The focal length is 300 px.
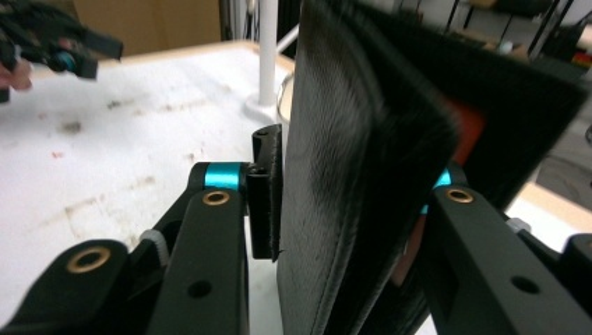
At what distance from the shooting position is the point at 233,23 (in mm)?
2010

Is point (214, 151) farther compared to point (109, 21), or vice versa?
point (109, 21)

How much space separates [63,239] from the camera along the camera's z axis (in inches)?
9.32

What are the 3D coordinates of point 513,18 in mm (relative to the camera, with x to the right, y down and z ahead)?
(1777, -1213, 2463)

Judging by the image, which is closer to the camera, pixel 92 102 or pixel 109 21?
pixel 92 102

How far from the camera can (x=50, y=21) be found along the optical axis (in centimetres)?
32.2

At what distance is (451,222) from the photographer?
0.065 metres

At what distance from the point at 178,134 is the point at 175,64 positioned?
23.3 cm

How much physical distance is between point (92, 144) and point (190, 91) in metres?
0.163

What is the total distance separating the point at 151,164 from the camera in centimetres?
31.5

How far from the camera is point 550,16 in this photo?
2149 mm

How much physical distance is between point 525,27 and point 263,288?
3100mm

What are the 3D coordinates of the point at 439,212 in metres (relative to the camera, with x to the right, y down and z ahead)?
(0.034, 0.011, 0.071)

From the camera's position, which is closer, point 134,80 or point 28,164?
point 28,164

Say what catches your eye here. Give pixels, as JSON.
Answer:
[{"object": "black case", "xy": [363, 159]}]

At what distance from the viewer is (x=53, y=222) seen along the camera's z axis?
249mm

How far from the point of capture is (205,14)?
1.851 meters

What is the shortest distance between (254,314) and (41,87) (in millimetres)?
461
